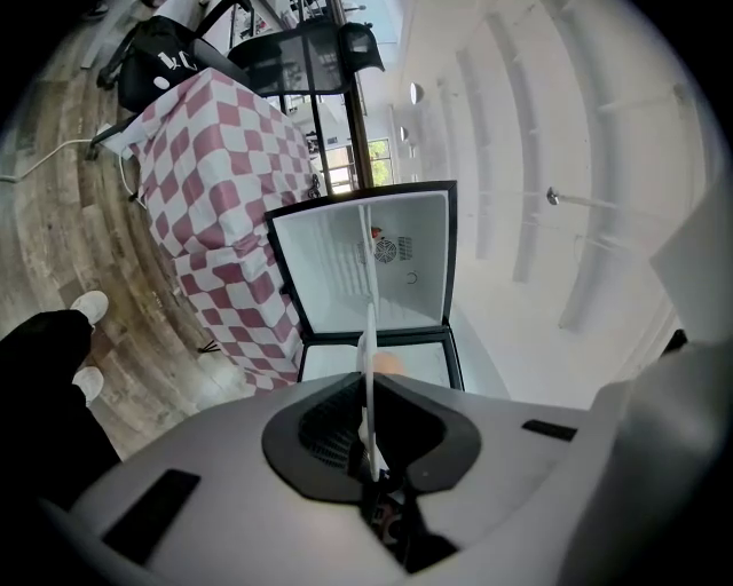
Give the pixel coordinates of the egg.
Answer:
(389, 363)

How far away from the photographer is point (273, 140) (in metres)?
0.413

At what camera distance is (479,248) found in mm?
3811

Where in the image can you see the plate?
[367,378]

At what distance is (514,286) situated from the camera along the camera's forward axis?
9.249 feet

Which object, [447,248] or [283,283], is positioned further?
[283,283]

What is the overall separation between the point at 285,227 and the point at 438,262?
42.1 cm

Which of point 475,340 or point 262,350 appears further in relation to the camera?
point 475,340

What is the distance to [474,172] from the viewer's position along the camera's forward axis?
3.224 m

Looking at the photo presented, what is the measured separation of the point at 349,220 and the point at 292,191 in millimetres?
237

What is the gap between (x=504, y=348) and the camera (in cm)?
188.1

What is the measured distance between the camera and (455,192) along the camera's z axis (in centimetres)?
32.4

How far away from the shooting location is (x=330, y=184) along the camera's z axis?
82.2 centimetres

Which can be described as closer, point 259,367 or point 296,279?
point 296,279

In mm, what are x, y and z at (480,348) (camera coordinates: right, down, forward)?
(1613, 812, 2106)

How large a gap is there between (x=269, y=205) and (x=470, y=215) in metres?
4.691

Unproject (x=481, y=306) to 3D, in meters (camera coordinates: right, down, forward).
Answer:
(2.024, 0.266, 2.685)

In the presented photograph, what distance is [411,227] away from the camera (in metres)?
0.561

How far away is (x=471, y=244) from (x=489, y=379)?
11.449ft
